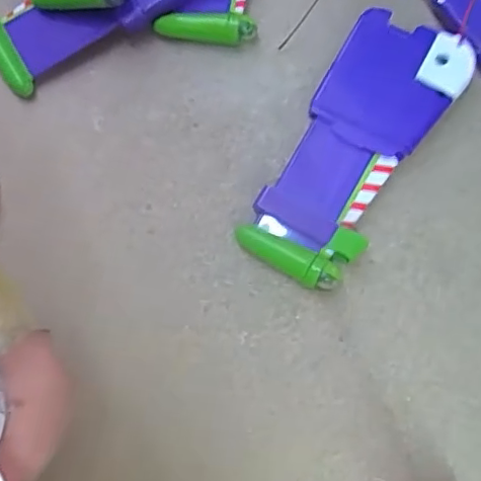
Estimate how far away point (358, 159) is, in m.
0.236
